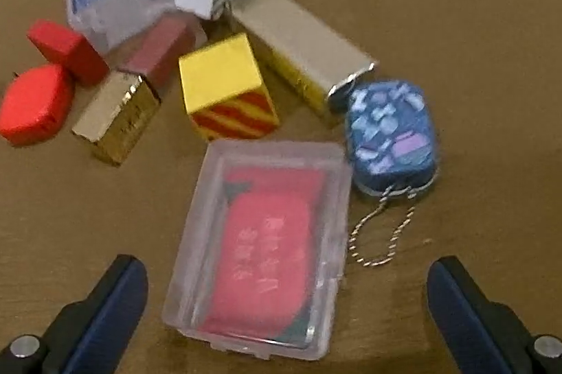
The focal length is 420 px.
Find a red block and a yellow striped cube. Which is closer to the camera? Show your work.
Red block: pixel (65, 51), depth ≈ 20.5 cm
Yellow striped cube: pixel (227, 86), depth ≈ 15.8 cm
Compare the depths: 15.8 < 20.5
Closer to the camera: yellow striped cube
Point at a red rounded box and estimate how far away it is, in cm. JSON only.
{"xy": [36, 106], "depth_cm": 19.7}
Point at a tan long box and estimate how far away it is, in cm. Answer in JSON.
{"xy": [307, 45], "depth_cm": 18.0}
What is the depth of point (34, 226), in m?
0.167
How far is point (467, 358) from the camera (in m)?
0.080
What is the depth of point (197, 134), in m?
0.178
